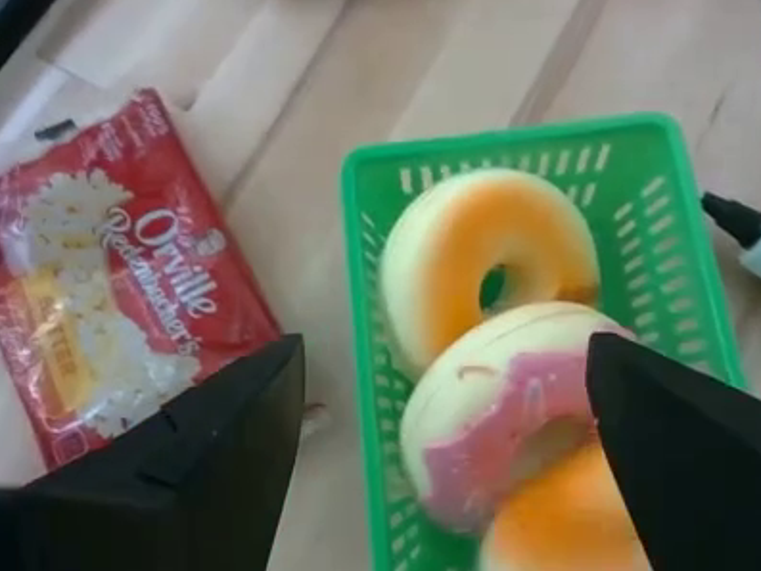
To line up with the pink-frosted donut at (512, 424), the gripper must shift right.
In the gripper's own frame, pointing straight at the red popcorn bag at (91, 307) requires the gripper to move down.
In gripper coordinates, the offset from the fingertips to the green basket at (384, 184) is 13 millimeters left, 5 millimeters up and 104 millimeters forward.
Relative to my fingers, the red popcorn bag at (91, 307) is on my left.
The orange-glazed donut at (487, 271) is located 89 millimeters from the end effector's fingertips.
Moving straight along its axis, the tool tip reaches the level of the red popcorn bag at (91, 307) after 118 millimeters.
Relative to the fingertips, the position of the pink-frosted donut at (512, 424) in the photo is lower.
